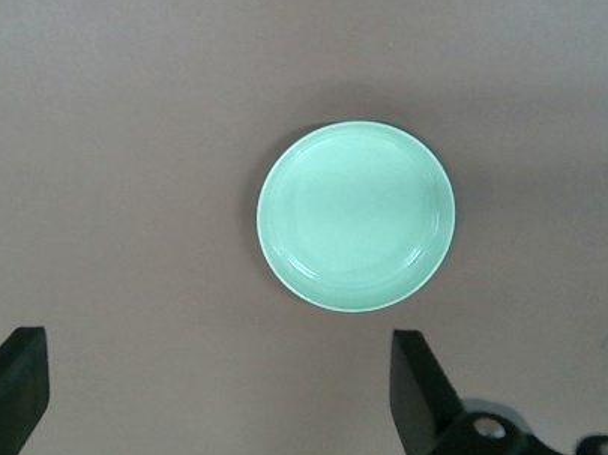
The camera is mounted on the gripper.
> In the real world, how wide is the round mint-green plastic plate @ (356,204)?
7.8 inches.
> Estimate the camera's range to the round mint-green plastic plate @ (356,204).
23.9 inches.
